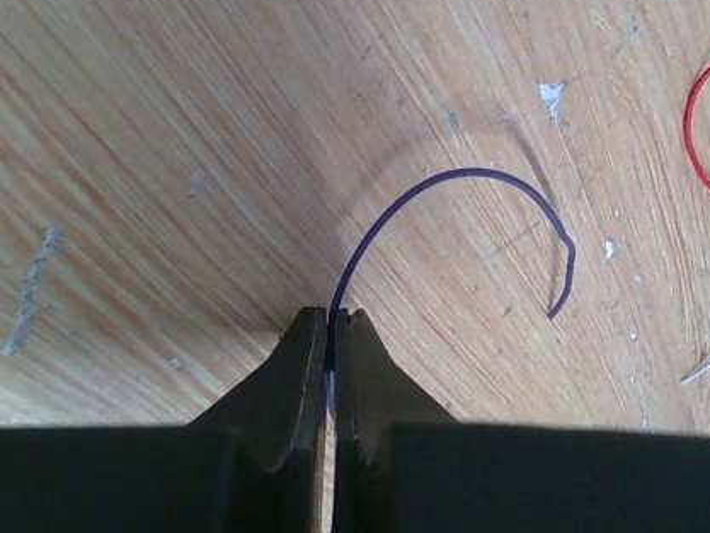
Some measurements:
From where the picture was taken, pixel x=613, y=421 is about 27.2 cm away.
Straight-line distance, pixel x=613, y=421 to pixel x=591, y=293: 8.0 cm.
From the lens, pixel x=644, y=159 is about 20.2 cm away.
